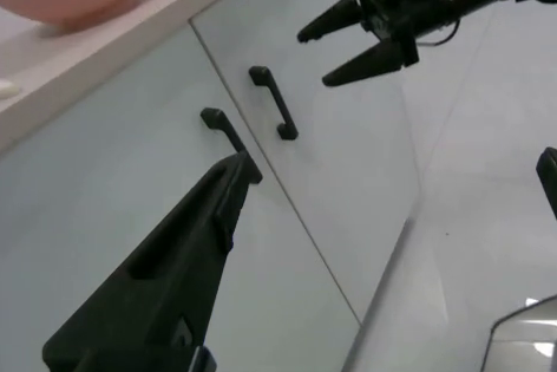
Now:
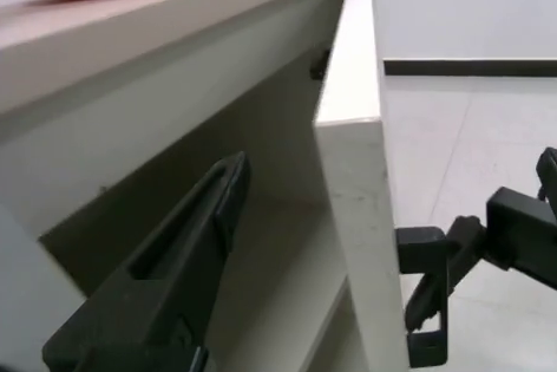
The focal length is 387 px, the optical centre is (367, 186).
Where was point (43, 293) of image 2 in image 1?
[214, 91]
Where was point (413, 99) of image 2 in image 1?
hidden
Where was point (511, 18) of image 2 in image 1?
out of view
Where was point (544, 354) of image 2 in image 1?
[535, 209]
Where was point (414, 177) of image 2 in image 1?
[439, 78]
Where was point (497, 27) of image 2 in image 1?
out of view
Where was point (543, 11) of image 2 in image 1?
out of view
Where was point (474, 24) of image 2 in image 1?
out of view
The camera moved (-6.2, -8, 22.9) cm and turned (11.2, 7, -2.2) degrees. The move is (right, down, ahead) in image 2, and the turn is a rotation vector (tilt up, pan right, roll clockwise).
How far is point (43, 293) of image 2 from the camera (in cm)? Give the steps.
Same point in image 1: (214, 91)
Lens distortion: small
Without the rotation = (214, 91) rotated by (-11.2, -7, 2.2) degrees = (164, 159)
Shift in y = 159 - 293 = -134 px
Pixels from centre = 159 - 186 = -27 px
Depth = (focal length · move down - pixels from centre · move ahead) / shift = (387 · (-8) - (-27) · 22.9) / (-134) = (-3096 - (-618.3)) / (-134) = -2477.7 / (-134) = 18.5 cm
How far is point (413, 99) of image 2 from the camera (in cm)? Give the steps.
Same point in image 1: hidden, so can't triangulate
Depth by eye ≈ 176.5 cm
